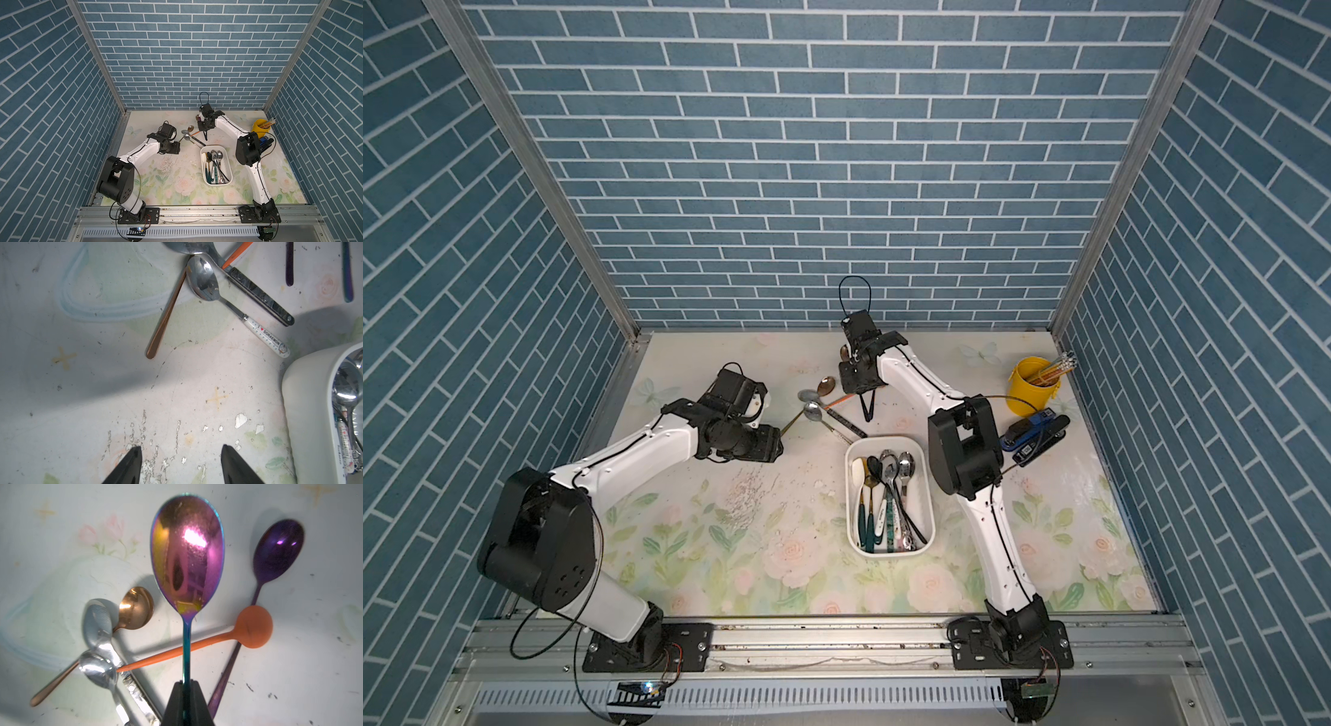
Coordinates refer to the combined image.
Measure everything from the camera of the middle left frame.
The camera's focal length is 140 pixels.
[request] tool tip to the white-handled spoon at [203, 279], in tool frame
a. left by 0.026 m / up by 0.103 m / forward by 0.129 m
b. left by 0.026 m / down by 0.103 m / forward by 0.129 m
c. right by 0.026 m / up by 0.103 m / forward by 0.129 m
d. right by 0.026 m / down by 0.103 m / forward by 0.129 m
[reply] c
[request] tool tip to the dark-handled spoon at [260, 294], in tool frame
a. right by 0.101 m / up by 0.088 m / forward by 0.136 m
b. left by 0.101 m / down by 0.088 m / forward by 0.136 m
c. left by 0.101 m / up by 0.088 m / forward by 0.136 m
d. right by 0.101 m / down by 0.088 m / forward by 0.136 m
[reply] a
